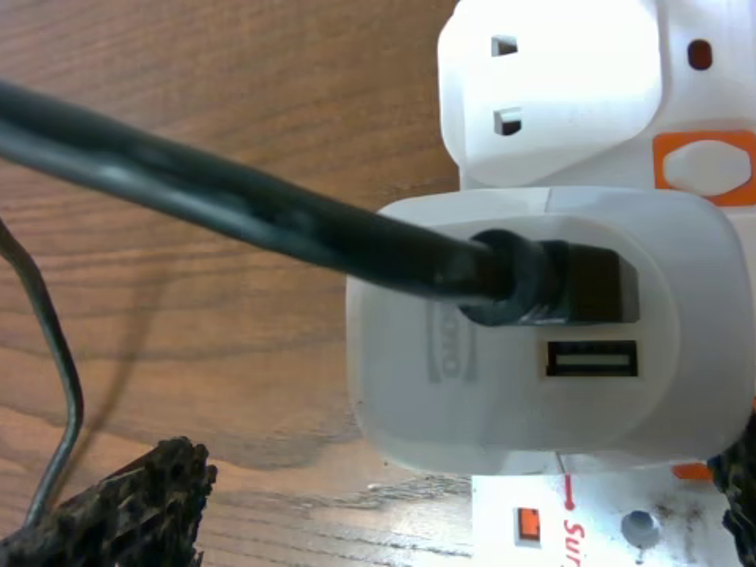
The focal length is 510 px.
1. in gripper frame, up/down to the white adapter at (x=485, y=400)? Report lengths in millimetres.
20 mm up
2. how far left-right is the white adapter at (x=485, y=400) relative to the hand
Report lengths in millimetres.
8 mm right
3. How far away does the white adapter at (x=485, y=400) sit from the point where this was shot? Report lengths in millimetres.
82 mm
